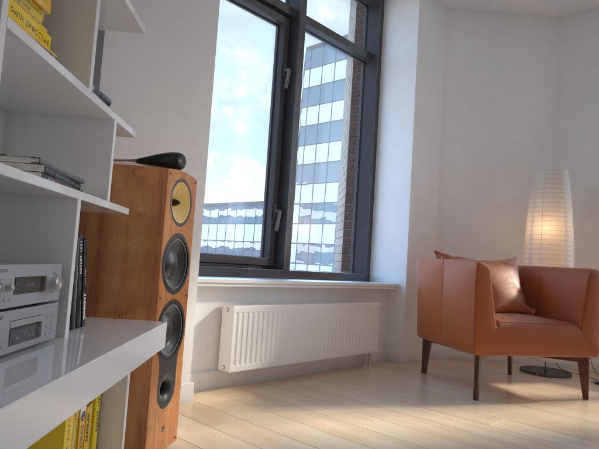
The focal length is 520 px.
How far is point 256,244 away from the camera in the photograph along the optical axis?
11.4 feet

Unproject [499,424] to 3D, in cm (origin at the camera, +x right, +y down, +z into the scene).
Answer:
(97, 96, 250)

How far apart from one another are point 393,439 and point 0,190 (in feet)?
5.78

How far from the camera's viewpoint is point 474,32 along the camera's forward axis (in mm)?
4495

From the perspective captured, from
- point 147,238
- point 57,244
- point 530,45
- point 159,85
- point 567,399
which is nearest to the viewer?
point 57,244

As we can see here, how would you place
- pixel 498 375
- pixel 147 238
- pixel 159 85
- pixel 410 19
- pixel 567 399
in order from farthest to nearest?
pixel 410 19
pixel 498 375
pixel 567 399
pixel 159 85
pixel 147 238

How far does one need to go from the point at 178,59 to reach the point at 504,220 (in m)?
3.08

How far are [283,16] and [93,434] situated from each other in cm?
306

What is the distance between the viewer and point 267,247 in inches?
139

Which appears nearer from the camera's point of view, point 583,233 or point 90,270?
point 90,270

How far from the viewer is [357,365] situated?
148 inches

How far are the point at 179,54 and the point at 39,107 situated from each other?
1.23m

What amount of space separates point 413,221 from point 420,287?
2.18 ft

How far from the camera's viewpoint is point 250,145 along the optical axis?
3.46 m

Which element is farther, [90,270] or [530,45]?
[530,45]

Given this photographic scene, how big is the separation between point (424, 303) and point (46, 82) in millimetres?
2874

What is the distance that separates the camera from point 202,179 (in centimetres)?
260

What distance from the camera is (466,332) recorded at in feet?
9.82

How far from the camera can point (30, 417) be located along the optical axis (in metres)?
0.75

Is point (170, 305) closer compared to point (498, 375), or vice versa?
point (170, 305)

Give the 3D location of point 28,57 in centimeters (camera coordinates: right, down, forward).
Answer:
(-54, -33, 103)

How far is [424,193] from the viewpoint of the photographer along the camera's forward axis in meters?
4.22

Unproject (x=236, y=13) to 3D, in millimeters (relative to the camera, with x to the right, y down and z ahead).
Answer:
(-409, -1370, 3371)
